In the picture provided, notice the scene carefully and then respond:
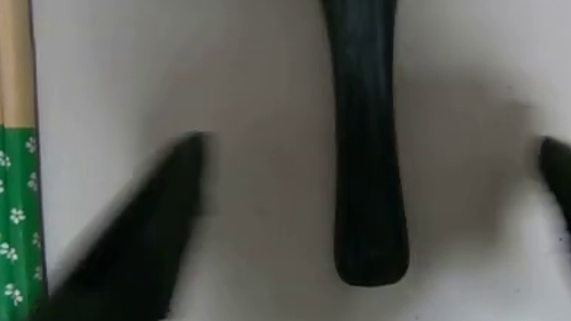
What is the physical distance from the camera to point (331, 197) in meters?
0.15

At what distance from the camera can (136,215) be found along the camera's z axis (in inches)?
3.74

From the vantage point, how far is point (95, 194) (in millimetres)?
153

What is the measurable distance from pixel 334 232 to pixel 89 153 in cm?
7.9

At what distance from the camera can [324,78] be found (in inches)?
5.60

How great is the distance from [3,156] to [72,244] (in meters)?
0.03

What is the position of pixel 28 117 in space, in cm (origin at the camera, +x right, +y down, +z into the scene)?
(-7.4, -1.3, 14.7)

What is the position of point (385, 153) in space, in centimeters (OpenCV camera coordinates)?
(2.9, -0.2, 13.4)

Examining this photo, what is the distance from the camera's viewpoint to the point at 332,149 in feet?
0.47

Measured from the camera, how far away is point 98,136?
5.96 inches

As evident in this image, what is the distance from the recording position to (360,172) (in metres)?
0.14

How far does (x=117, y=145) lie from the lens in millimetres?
151

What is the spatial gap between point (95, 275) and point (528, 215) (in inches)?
4.77

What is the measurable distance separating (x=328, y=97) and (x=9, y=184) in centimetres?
9.5

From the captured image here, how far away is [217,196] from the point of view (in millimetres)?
150

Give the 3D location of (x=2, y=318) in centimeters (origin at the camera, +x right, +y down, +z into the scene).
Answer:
(-8.1, 4.6, 14.7)

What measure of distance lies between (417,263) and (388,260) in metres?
0.01
